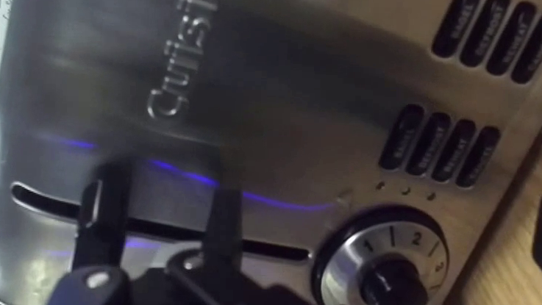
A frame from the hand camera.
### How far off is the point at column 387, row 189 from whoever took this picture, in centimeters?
17.4 cm

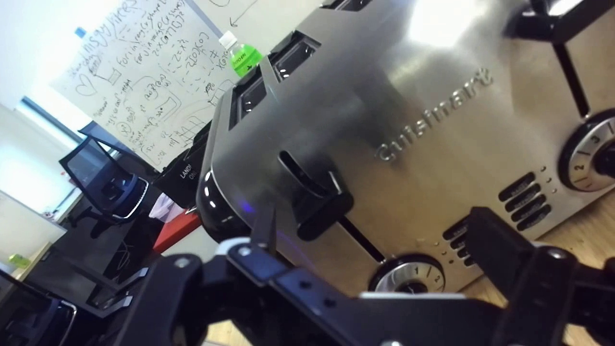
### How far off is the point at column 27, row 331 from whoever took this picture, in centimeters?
185.1 cm

